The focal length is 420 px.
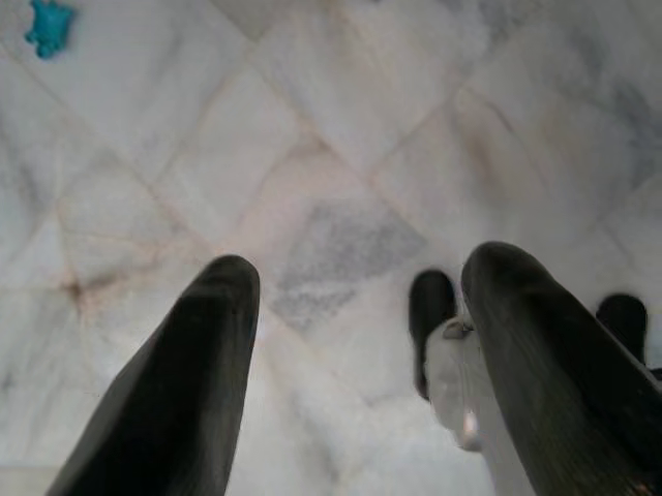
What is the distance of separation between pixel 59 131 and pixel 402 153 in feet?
1.859

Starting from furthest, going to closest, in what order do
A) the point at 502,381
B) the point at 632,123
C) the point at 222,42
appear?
1. the point at 222,42
2. the point at 632,123
3. the point at 502,381

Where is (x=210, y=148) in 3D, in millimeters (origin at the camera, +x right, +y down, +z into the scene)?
(-197, -157, 665)

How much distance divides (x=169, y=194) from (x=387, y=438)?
51.6 cm

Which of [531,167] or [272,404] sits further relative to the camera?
[272,404]

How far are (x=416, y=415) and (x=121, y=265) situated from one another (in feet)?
1.742

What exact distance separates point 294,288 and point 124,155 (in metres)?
0.353

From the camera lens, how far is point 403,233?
633 millimetres

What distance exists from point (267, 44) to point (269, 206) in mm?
248

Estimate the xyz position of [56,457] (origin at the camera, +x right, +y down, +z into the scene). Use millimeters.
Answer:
(-486, 366, 732)

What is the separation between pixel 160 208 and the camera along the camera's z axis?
0.681 metres

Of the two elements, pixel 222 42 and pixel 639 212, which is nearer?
pixel 639 212

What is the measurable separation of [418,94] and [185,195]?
1.290 feet

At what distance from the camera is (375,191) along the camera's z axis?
2.086 ft

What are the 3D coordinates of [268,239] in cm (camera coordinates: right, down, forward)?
(-10.4, -1.3, 66.0)

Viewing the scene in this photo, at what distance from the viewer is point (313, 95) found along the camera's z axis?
2.106 feet

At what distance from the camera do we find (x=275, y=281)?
2.172ft

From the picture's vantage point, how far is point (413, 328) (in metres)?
0.611

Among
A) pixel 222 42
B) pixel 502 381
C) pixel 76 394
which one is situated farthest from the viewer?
pixel 76 394

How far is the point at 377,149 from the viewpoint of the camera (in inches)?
24.94

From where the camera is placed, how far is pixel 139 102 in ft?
2.219

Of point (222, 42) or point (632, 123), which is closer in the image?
point (632, 123)

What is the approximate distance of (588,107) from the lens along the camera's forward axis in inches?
23.56
